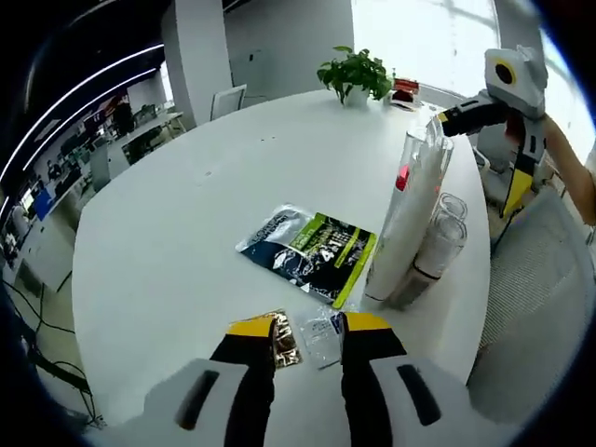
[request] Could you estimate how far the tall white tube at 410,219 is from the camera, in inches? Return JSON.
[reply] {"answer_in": 3.6}
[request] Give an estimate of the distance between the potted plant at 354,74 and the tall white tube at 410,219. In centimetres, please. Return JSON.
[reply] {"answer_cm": 92.2}
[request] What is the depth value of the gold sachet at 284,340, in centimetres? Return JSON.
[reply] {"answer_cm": 17.4}
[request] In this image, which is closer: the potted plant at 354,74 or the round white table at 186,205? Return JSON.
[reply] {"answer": "round white table"}
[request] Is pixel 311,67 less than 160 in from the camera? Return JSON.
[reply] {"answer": true}
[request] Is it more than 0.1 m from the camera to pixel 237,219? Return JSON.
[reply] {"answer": true}
